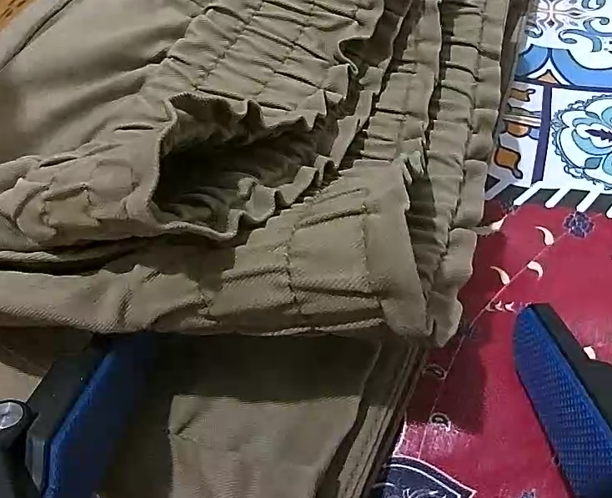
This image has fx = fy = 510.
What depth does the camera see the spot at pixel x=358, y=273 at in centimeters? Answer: 8.9 centimetres.
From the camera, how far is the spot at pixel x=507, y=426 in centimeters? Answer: 11.0 centimetres.
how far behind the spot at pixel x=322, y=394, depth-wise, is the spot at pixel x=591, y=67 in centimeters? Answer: 7.6 centimetres.
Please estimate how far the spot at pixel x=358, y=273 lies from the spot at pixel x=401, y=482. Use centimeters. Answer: 5.6 centimetres.
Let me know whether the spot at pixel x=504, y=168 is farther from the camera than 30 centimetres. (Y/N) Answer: N.
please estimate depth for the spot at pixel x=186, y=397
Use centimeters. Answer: 11.5 centimetres.
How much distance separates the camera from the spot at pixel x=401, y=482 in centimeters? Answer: 11.0 centimetres.
